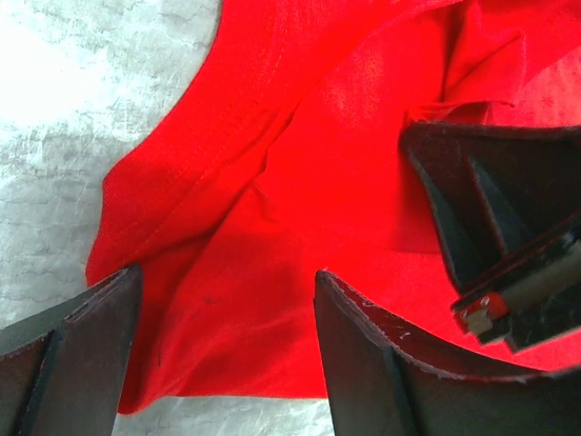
Please say distance from gripper finger tip until the red t-shirt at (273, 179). [mm] Digits only.

45

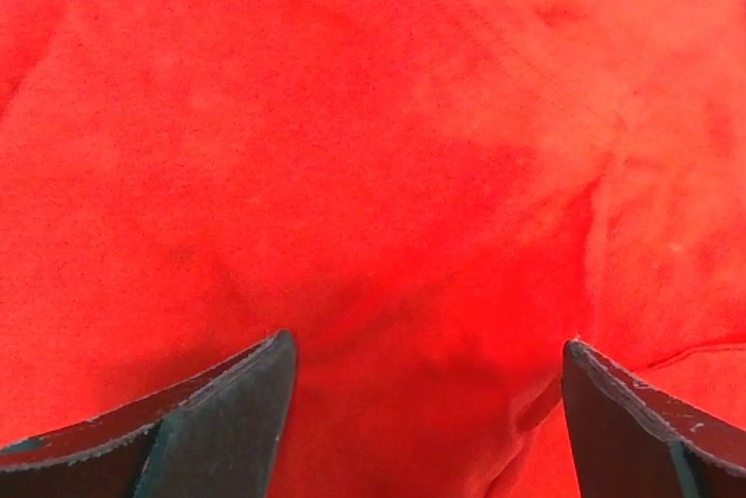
Please say distance from gripper finger tip until the red t-shirt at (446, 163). [mm] Digits only.

59

